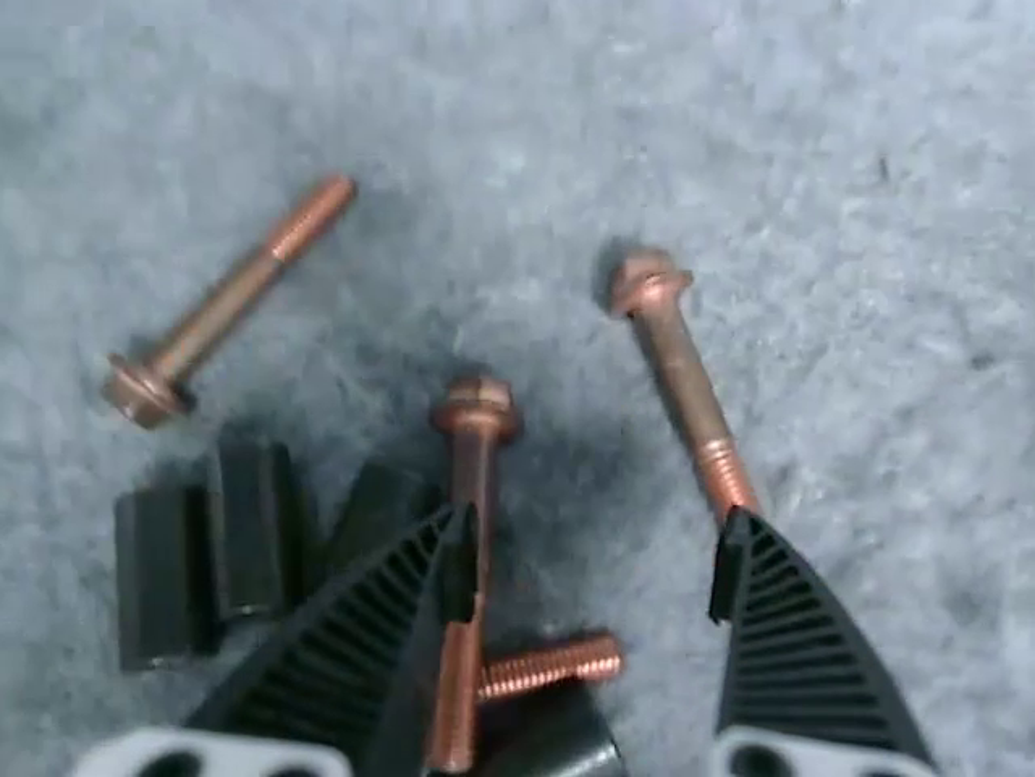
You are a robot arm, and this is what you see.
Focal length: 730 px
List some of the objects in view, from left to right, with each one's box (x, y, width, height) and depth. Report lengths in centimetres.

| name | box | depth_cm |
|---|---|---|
| copper flange bolt | [104, 175, 252, 254] | 15.4 |
| copper flange bolt | [425, 377, 96, 397] | 15.2 |
| copper flange bolt | [611, 248, 149, 280] | 15.8 |

